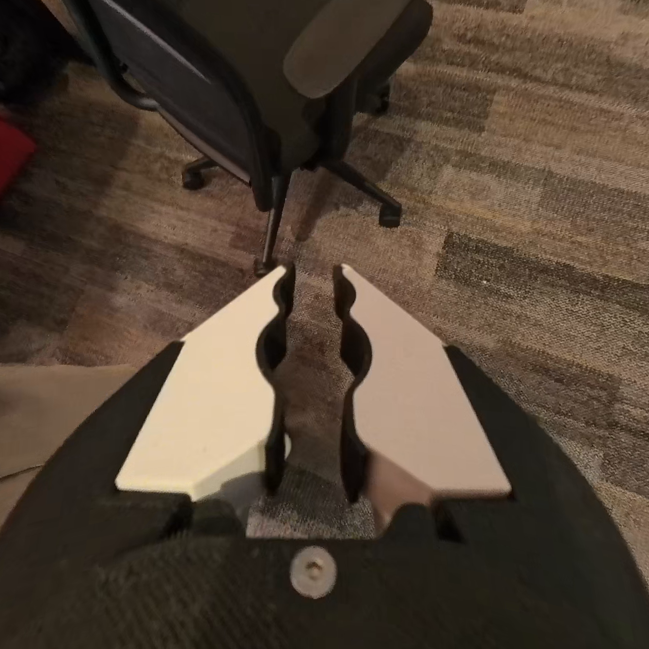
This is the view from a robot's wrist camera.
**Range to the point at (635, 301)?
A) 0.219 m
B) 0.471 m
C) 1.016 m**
C

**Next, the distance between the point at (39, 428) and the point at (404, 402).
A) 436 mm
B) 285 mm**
A

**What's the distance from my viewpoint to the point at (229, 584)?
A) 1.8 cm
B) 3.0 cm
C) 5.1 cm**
C

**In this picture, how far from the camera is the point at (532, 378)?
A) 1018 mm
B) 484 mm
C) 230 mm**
A

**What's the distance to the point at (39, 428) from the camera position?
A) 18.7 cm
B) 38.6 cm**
B

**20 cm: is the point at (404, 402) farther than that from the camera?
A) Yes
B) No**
B

